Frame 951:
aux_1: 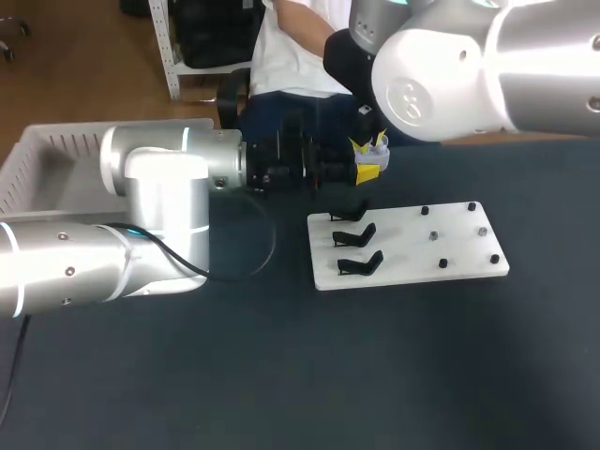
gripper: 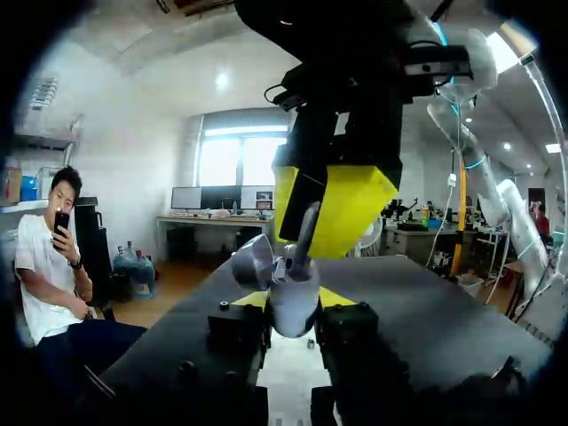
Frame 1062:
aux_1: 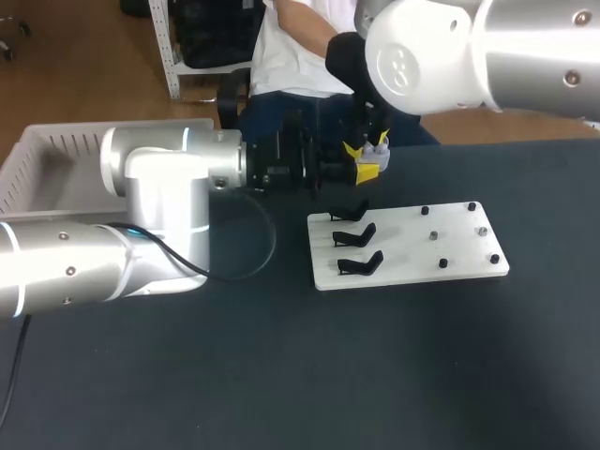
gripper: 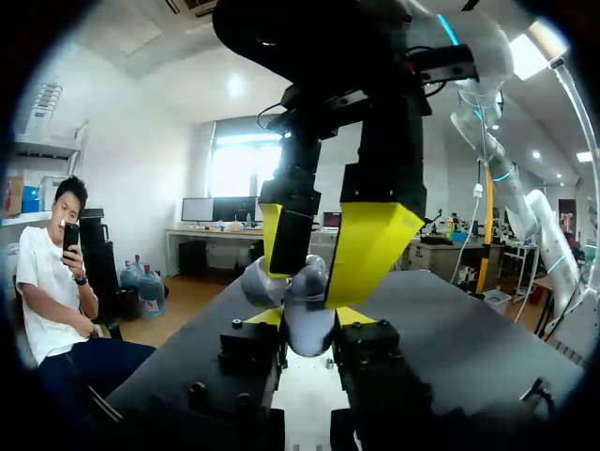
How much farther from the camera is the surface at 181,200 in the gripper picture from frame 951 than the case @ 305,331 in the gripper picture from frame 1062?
238 cm.

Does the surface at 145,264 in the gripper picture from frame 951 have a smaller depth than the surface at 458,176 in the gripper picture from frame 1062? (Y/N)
Y.

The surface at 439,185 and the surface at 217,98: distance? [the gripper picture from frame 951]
380 cm.

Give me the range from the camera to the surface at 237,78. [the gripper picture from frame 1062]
172 cm.

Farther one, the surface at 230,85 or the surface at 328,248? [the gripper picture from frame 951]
The surface at 230,85.

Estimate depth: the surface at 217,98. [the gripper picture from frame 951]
227 cm.

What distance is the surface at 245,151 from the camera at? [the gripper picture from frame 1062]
287 cm.

